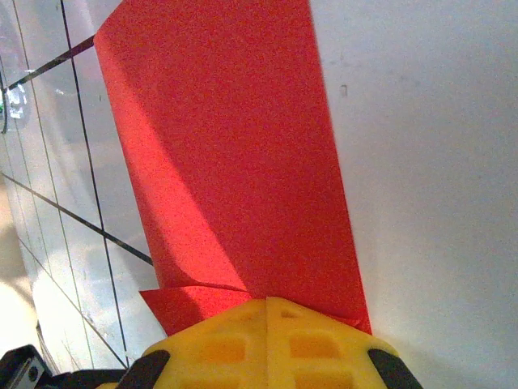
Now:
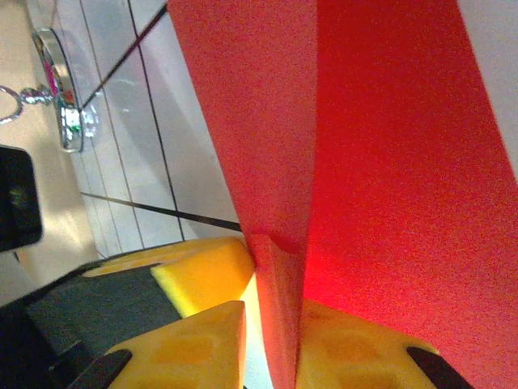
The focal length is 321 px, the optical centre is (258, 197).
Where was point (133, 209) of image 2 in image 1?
[59, 212]
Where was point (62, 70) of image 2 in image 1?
out of view
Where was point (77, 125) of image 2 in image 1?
[1, 104]
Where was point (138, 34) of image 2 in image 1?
[71, 45]
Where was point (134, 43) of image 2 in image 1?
[67, 52]
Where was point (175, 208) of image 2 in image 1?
[101, 227]
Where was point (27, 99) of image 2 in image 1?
out of view
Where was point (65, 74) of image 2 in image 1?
out of view
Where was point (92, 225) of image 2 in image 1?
[13, 209]
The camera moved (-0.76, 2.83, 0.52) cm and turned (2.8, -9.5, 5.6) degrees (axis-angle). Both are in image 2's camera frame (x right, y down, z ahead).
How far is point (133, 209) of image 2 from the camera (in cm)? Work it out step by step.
Same point in image 1: (59, 212)
Lens distortion: small
With the camera's turn undone = (59, 212) rotated by (-2.8, 9.5, -5.6) degrees = (128, 241)
Parallax in y = 241 − 209 = 32 px
Pixels from centre = 241 − 197 = 44 px
Depth = (focal length × move down − pixels from centre × move ahead) / parallax = (321 × 2.83 − 44 × 0.52) / 32 = (908.43 − 22.88) / 32 = 885.55 / 32 = 27.7 cm
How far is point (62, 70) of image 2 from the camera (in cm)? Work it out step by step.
Same point in image 1: out of view, so can't triangulate
Estimated depth ≈ 34.2 cm
